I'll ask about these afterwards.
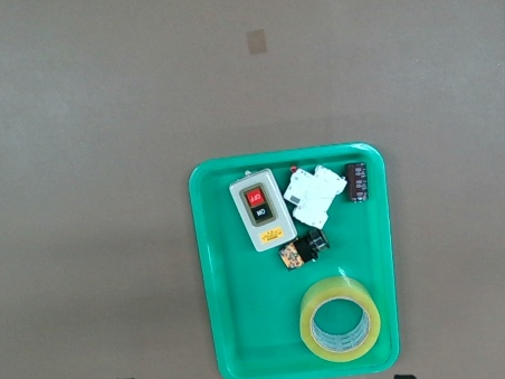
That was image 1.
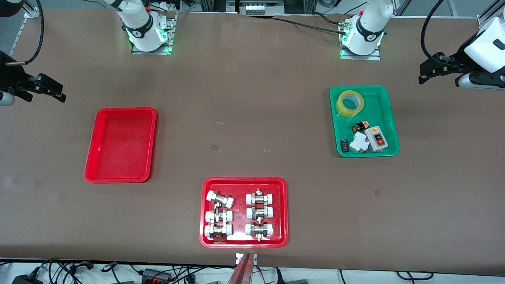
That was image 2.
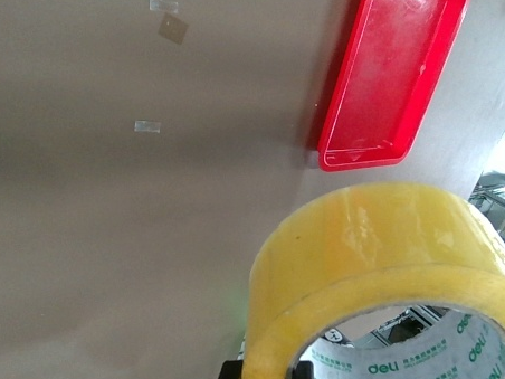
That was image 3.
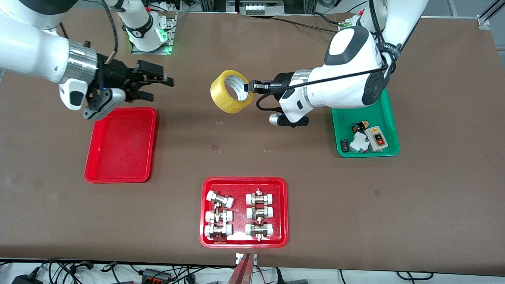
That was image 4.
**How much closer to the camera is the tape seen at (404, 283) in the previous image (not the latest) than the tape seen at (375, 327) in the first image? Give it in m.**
0.451

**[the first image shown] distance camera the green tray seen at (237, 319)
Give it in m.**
0.634

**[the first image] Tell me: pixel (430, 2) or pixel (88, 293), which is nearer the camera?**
pixel (430, 2)

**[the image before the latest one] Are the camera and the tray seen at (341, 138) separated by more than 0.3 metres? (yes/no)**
yes

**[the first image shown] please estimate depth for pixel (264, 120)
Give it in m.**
0.598

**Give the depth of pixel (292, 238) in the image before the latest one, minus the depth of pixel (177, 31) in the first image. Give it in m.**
-0.445

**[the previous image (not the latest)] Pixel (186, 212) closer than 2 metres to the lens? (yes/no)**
yes

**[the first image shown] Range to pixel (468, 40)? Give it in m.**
0.561

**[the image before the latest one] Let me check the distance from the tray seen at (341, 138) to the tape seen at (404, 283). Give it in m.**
0.671

